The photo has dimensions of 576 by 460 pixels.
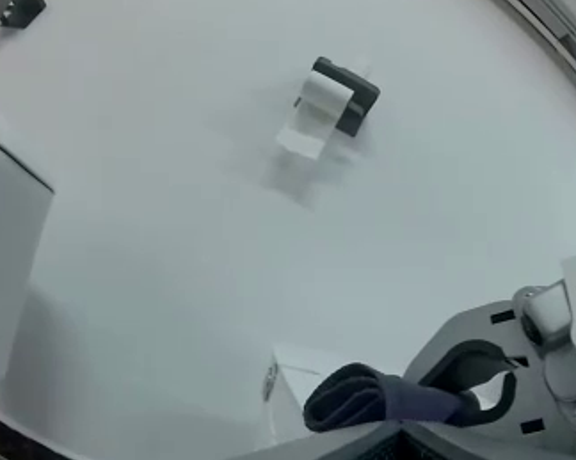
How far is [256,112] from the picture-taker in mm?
685

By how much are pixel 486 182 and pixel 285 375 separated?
84.2cm

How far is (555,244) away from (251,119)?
3.720 ft

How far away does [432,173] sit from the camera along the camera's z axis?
0.697 m

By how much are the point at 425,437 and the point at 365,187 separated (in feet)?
2.096

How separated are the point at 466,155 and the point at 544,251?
489mm

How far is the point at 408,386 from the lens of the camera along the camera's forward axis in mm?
116

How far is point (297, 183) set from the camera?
0.649 m

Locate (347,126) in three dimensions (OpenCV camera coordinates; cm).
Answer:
(13.6, -26.6, 68.3)

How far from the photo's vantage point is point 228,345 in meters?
0.553

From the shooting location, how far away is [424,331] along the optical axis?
1.907ft

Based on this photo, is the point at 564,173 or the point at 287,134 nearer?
the point at 287,134

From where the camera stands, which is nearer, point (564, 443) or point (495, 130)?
point (564, 443)

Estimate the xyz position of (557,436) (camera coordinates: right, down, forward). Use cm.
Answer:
(11.2, 9.1, 5.4)

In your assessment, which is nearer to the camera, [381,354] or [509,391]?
[509,391]

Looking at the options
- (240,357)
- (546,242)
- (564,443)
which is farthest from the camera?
(546,242)

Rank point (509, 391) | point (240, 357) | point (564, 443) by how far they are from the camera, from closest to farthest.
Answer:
1. point (564, 443)
2. point (509, 391)
3. point (240, 357)

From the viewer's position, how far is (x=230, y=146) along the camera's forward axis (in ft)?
2.159

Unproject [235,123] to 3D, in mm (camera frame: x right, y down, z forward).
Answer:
(-130, -249, 673)

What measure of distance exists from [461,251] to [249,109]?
670mm

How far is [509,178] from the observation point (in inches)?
29.01

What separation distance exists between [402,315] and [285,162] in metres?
0.463

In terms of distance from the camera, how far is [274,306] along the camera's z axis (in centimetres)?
57.7
